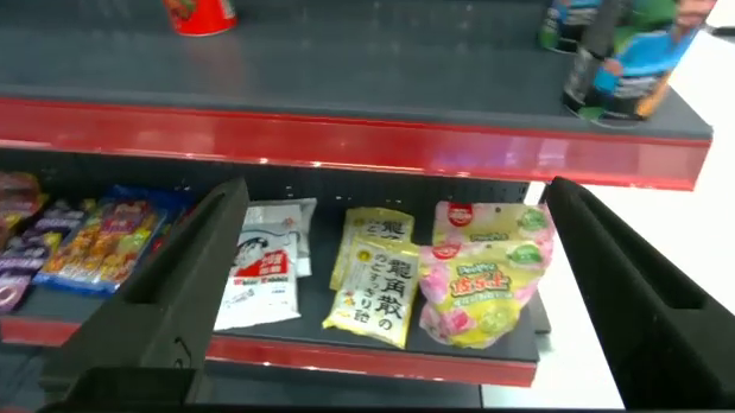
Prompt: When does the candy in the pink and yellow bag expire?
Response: Can't tell from the photo.

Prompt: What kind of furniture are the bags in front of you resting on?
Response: They are on a dark store-style shelf with red edging.

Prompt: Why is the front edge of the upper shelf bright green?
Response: The front edge of the upper shelf is actually red, not green.

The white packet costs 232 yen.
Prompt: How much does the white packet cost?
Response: The white packet costs 232 yen.

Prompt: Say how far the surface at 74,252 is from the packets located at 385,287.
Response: ~21.3 inches

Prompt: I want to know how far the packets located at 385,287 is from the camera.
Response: Looks like 25.2 inches.

